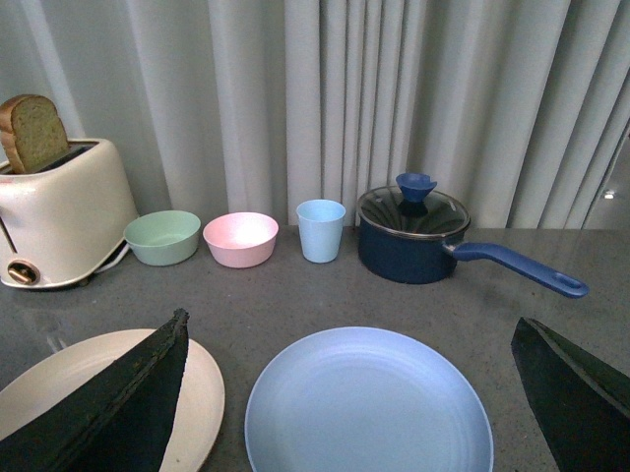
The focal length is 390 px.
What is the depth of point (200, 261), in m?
0.618
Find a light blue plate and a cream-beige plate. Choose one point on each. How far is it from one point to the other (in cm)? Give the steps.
Light blue plate: pixel (350, 398), depth ≈ 39.7 cm
Cream-beige plate: pixel (60, 374), depth ≈ 40.1 cm
Offset in the image plane ≈ 30.0 cm
Depth offset = 40.1 - 39.7 = 0.4 cm
Straight-line distance = √(offset in the image plane² + depth offset²) = √(30.0² + 0.4²) = 30.0 cm
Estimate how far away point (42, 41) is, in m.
0.562
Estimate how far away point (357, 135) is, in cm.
63.5
